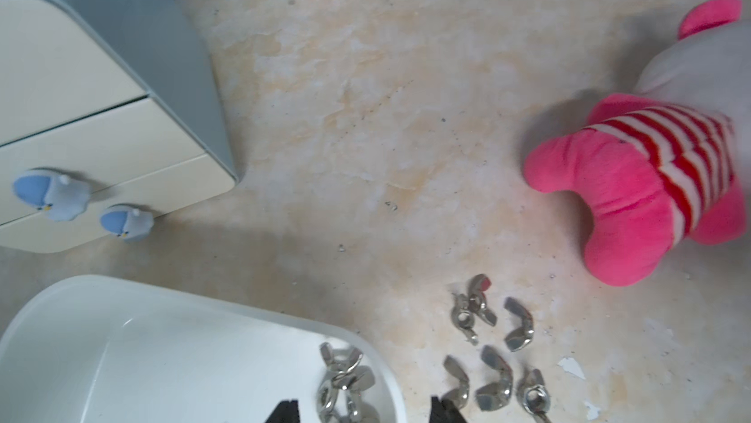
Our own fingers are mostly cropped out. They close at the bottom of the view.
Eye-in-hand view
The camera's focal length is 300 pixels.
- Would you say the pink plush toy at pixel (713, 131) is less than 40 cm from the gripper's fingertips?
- Yes.
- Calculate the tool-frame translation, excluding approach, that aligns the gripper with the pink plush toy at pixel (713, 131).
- 19.7 cm to the right / 6.3 cm up.
